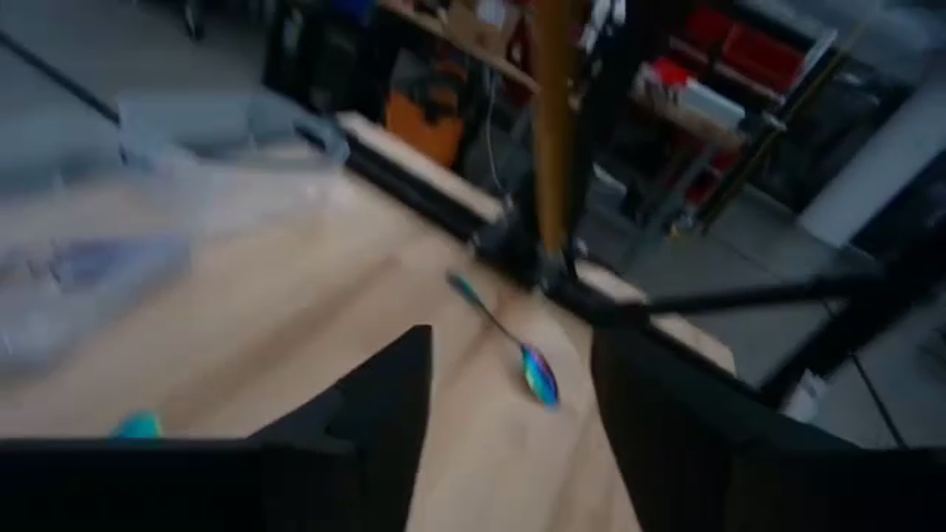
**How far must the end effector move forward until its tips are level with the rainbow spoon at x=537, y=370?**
33.9 cm.

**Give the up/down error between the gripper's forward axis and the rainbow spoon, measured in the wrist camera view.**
Down: 21.4 cm.

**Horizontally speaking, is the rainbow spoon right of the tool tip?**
Yes.

